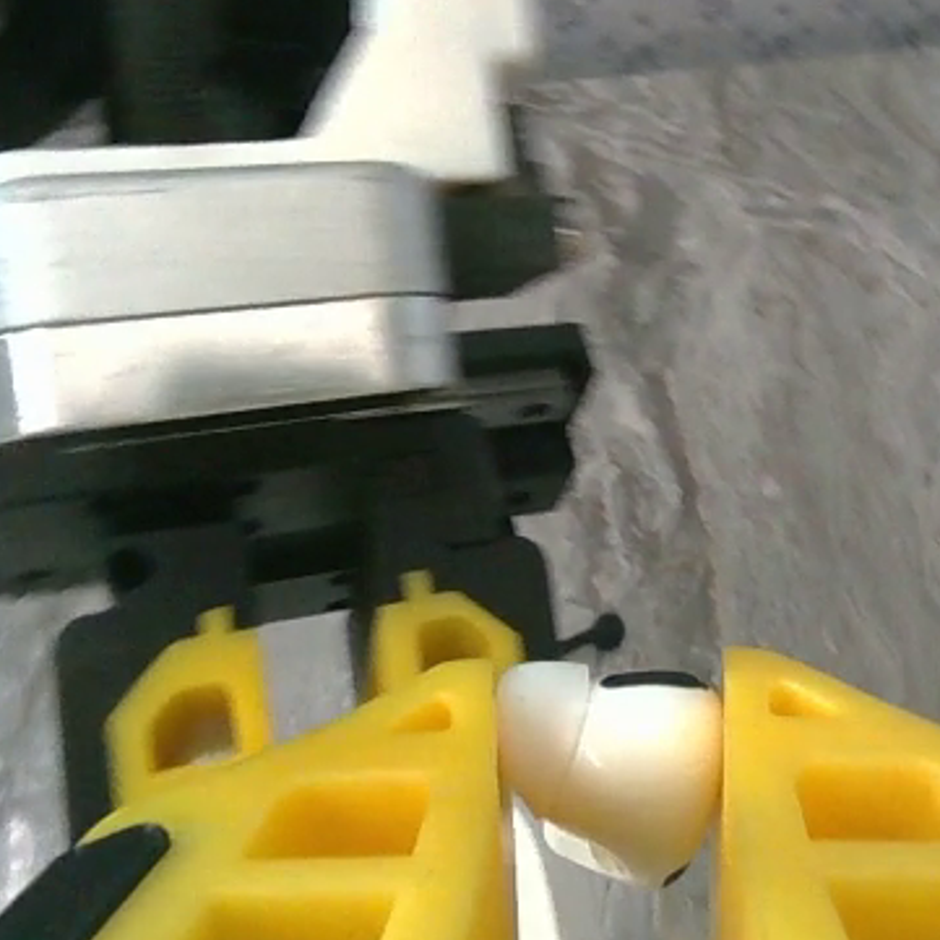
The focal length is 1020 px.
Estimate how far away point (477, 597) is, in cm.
15.1
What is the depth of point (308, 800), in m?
0.07
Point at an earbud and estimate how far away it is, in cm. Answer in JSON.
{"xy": [615, 759], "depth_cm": 8.4}
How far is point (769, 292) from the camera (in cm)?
58.9
